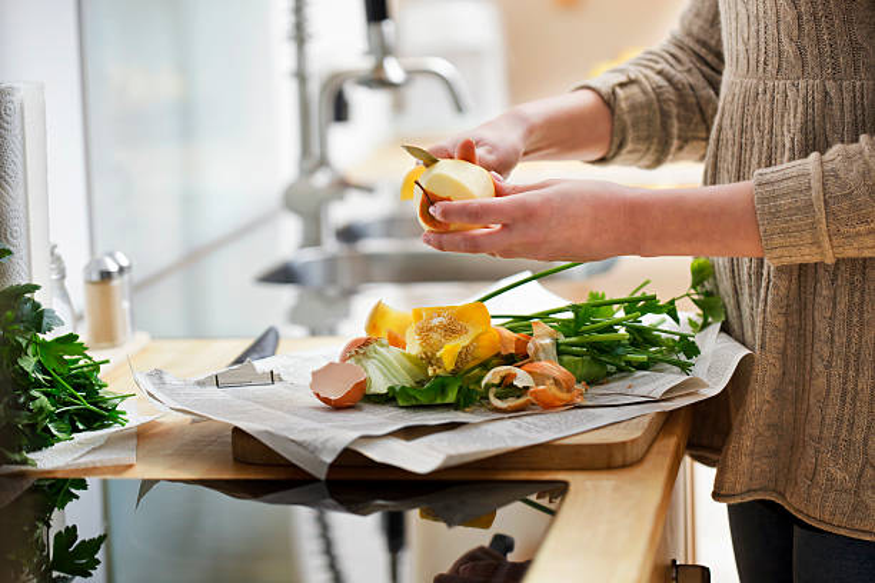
Distance from camera: which is greater, the pepper grinder at (106, 303) or the yellow pepper piece at (452, 336)? Answer: the pepper grinder
narrower than 0.1 m, the yellow pepper piece at (452, 336)? Yes or no? Answer: yes
teleop here, will the peeled apple at (446, 189) fit between the pads at 0.12 m open? Yes or no? Answer: yes
The ribbed cuff at (792, 212) — depth? I need it in metres. No need to be exact. Answer: 1.4 m
